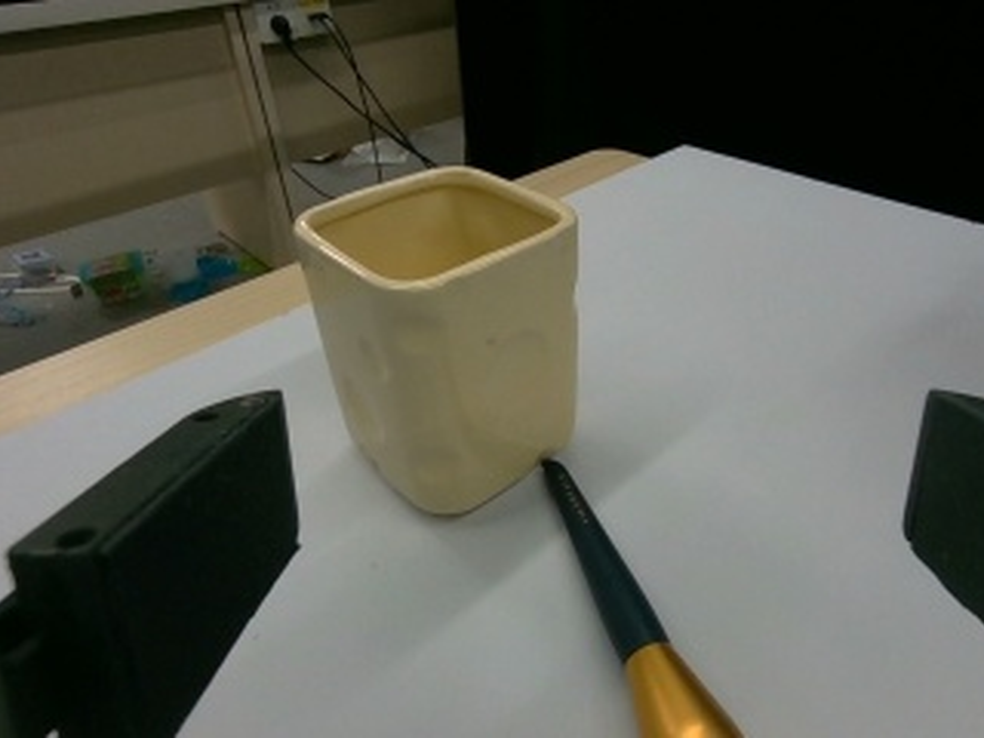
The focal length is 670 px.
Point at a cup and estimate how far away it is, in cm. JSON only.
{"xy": [441, 330], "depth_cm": 20.6}
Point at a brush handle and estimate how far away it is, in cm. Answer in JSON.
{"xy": [607, 573], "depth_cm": 22.9}
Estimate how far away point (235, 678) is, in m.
0.215
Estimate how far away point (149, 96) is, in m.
1.318
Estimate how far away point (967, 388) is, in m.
0.329
